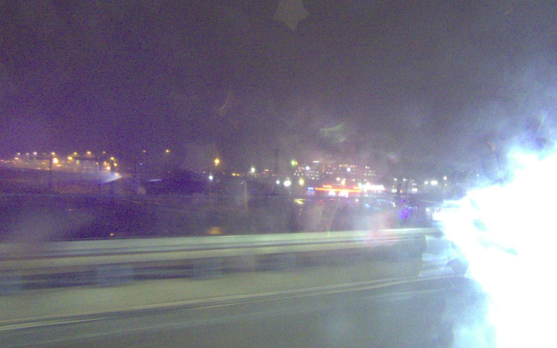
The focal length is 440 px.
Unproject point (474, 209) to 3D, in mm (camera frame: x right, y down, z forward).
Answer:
(6389, 1113, 14232)

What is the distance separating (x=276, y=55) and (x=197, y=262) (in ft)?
18.3

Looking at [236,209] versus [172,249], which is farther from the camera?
[236,209]

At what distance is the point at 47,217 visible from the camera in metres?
8.02

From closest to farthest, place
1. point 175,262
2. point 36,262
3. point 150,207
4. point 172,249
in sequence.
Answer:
point 36,262 → point 172,249 → point 175,262 → point 150,207

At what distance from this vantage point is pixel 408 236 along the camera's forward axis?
8.27 meters

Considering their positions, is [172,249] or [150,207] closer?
[172,249]

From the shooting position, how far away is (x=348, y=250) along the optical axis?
863 cm

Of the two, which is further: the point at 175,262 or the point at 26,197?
the point at 26,197

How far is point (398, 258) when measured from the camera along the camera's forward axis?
8.31m

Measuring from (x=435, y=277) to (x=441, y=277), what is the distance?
0.46ft

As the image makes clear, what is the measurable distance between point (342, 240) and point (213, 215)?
3.23 metres

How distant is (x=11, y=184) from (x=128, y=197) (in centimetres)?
198

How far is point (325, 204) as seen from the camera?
36.0 feet

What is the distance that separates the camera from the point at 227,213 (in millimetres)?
9683

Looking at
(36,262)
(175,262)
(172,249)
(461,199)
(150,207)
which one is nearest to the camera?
(36,262)

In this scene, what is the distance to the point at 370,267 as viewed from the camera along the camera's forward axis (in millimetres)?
7651

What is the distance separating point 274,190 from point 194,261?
3894 mm

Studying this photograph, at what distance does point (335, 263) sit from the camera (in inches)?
301

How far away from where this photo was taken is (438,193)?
13195 millimetres

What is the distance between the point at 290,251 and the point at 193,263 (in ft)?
6.76

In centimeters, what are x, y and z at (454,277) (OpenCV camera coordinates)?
(301, 170, 741)

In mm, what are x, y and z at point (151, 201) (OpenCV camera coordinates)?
(-2564, 530, 8874)
